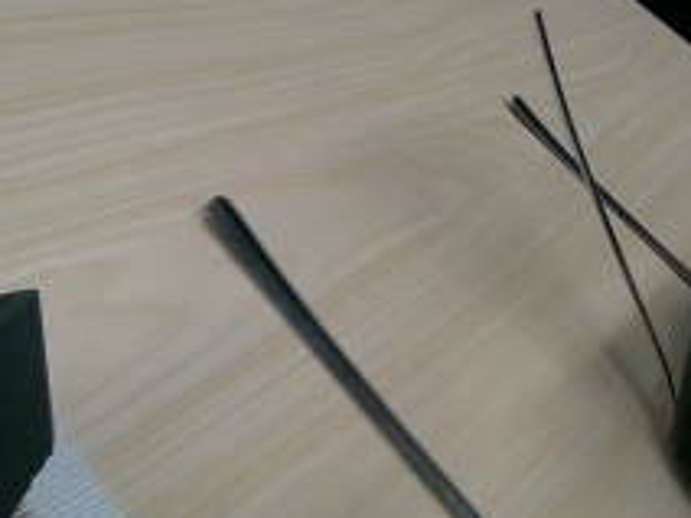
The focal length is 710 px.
Operator: How far apart are the point at (x=92, y=483) and the spoon at pixel (x=376, y=412) in real space, point to point, in cm?
Robot: about 7.6 cm
Operator: From where the camera stands, is the point at (x=673, y=464) or the spoon at pixel (x=376, y=412) closer?
Robot: the spoon at pixel (x=376, y=412)
Operator: Please compute the straight-line distance between the point at (x=412, y=275) and the point at (x=673, y=464). Answer in cm.
Robot: about 10.1 cm
Operator: From where this photo was taken, how far away is the point at (x=265, y=63), in cm?
Robot: about 27.3 cm
Operator: How far from the camera would you say the point at (x=66, y=151) is, in cm?
Robot: about 20.1 cm
